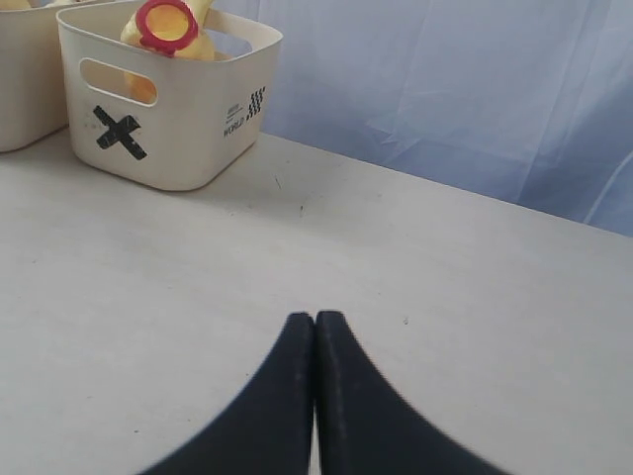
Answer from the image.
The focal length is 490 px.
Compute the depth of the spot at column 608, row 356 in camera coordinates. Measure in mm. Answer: The spot at column 608, row 356 appears at a camera distance of 435 mm.
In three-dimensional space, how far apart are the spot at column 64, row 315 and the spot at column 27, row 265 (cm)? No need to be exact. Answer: The estimated distance from the spot at column 27, row 265 to the spot at column 64, row 315 is 6 cm.
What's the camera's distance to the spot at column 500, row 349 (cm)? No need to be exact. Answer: The camera is separated from the spot at column 500, row 349 by 41 cm.
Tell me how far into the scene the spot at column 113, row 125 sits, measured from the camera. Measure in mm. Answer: The distance between the lens and the spot at column 113, row 125 is 473 mm.
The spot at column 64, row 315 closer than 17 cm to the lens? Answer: No
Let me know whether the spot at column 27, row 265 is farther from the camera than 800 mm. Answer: No
